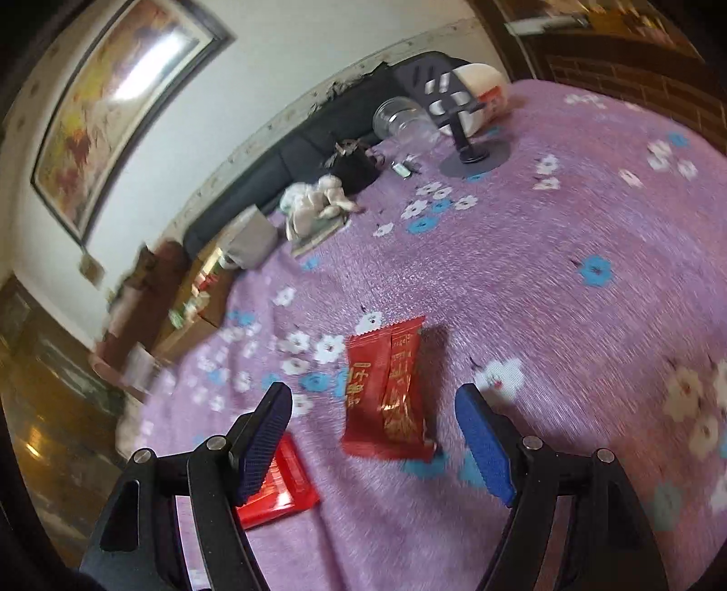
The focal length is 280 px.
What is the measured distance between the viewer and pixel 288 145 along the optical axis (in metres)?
1.066

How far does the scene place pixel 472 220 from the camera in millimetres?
197

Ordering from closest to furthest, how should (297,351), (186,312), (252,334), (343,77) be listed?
(297,351), (252,334), (186,312), (343,77)

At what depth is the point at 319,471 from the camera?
0.140 metres

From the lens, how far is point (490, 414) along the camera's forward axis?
0.086 metres

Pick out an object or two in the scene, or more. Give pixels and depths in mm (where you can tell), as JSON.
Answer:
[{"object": "phone stand", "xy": [465, 143], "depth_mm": 258}, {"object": "overturned clear cup", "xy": [404, 122]}, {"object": "small red packet", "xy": [386, 387], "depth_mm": 139}]

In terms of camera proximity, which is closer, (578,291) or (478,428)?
(478,428)

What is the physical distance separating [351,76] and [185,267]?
1.360 m

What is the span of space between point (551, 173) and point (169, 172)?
1724 mm

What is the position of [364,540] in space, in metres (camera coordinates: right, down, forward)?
(0.001, 0.116, 0.102)

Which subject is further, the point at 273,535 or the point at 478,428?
the point at 273,535

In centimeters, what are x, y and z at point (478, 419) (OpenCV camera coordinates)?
(4.1, 4.0, 8.7)

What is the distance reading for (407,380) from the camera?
0.134m

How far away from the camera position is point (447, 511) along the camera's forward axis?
3.75 inches

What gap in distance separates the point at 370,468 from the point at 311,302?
152 millimetres

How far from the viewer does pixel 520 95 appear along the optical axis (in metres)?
0.296

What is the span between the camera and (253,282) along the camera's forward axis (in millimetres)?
347

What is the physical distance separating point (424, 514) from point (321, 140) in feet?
4.193
